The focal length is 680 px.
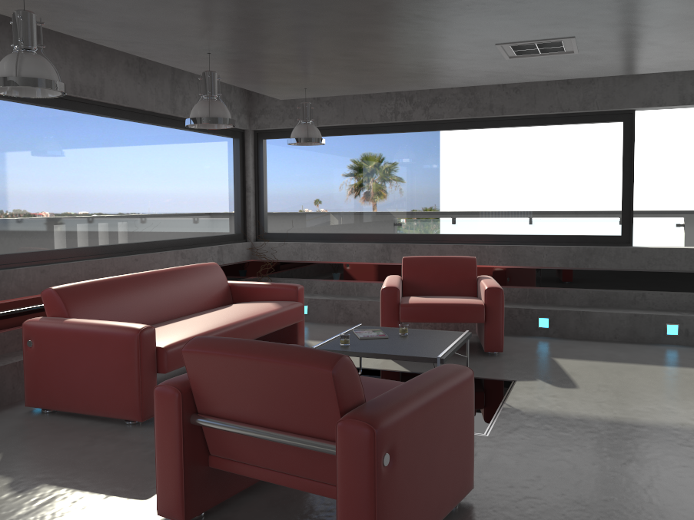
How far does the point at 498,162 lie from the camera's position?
26.5 feet

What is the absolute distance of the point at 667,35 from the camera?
4.85 meters

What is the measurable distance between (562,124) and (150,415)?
5585 millimetres

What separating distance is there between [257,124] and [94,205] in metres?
3.02

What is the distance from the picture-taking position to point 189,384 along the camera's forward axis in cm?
309

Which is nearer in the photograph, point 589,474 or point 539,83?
point 589,474

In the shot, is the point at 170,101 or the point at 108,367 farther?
the point at 170,101

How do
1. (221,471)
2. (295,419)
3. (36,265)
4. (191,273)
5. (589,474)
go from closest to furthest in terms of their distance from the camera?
1. (295,419)
2. (221,471)
3. (589,474)
4. (36,265)
5. (191,273)

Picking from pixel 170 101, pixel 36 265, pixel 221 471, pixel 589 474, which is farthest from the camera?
pixel 170 101

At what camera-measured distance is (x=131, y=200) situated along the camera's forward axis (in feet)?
23.0

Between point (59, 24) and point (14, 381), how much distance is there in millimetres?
2636

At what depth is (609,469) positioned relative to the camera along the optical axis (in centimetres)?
377

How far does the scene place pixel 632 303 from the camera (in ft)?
24.6

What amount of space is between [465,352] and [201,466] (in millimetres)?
4018

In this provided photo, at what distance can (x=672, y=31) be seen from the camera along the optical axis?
4.72 metres

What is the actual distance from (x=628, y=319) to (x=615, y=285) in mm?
508

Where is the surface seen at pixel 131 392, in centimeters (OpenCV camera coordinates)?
(-142, 87, 449)

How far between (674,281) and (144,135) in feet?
19.2

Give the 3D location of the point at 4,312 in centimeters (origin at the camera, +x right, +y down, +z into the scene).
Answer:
(-273, 42, 540)

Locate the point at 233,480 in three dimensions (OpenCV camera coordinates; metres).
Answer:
(-0.56, 1.08, 3.35)

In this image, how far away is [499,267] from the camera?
7976 millimetres

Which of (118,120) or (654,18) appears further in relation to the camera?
(118,120)

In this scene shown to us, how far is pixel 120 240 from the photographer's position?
6885 millimetres
